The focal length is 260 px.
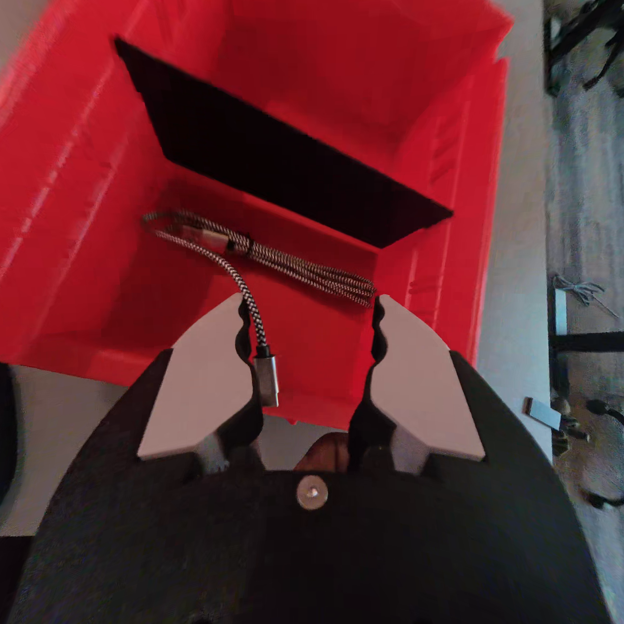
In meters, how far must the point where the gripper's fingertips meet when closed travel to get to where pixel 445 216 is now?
0.108

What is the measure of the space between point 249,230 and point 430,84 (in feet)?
0.636

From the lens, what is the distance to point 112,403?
0.557 feet

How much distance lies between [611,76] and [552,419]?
9.929ft

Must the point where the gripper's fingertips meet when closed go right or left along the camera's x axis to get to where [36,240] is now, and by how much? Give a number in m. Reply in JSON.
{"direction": "left", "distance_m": 0.116}

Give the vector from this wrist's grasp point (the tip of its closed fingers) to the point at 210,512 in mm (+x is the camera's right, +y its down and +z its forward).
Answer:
(-18, 44, -98)

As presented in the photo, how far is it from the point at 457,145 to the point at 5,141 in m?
0.239

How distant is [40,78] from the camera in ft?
0.309

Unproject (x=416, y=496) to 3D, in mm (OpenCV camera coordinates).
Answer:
(20, 35, 49)

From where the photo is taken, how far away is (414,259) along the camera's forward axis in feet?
0.629

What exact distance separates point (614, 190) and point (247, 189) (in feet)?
8.411

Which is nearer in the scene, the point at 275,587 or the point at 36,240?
the point at 275,587

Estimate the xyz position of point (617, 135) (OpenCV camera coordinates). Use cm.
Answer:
(207.1, -119.4, 177.4)

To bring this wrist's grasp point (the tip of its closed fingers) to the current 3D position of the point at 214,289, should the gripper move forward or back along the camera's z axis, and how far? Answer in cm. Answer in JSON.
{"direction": "forward", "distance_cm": 4.9}

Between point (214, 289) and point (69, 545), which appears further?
point (214, 289)

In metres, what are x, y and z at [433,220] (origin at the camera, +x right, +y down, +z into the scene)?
(0.083, -0.063, 0.180)

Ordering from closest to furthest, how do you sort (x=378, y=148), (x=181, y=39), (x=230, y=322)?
1. (x=230, y=322)
2. (x=181, y=39)
3. (x=378, y=148)

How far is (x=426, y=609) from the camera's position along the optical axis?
3.8cm

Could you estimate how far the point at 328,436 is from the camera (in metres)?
0.121

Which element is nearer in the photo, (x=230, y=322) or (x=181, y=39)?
(x=230, y=322)

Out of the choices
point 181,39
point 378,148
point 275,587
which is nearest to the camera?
point 275,587

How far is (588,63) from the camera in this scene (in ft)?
5.861

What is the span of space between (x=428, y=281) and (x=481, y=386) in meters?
0.108

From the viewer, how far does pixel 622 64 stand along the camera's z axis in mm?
1906

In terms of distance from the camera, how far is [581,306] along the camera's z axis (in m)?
1.421

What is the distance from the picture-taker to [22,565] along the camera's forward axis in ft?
0.477

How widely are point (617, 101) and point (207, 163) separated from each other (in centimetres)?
307.0
